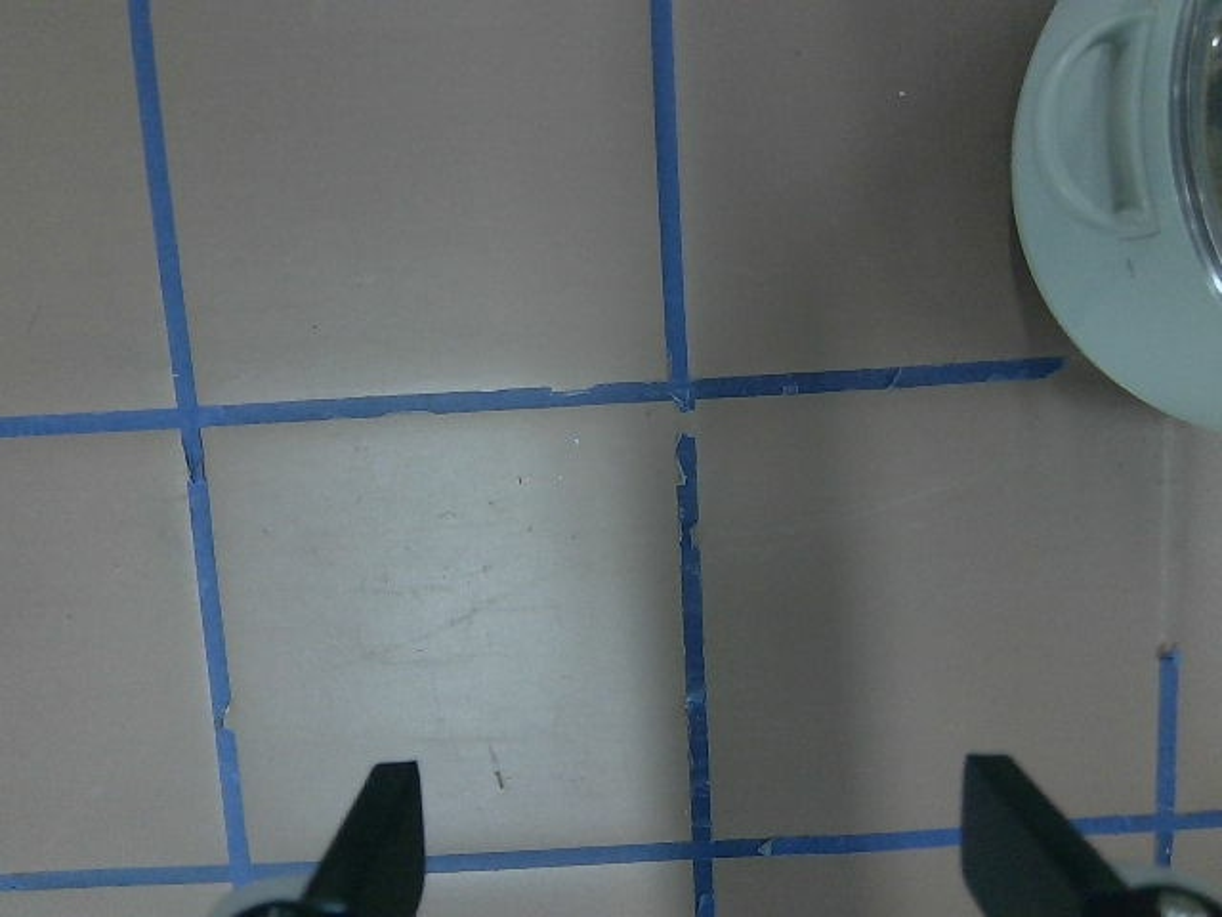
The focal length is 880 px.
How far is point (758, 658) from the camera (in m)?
0.445
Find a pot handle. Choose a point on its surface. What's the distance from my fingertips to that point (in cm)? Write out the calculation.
Where the fingertips would meet: pixel (684, 778), depth ≈ 16.0 cm
Pot handle: pixel (1127, 214), depth ≈ 33.0 cm
Forward = object depth - fingertip depth = 33.0 - 16.0 = 17.0 cm
Right of the fingertips ≈ 17.9 cm
Down from the fingertips ≈ -14.9 cm
Total distance = √(forward² + right² + down²) = √(17.0² + 17.9² + (-14.9)²) = 28.8 cm
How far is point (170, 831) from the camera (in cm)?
45.7
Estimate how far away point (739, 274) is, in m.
0.420
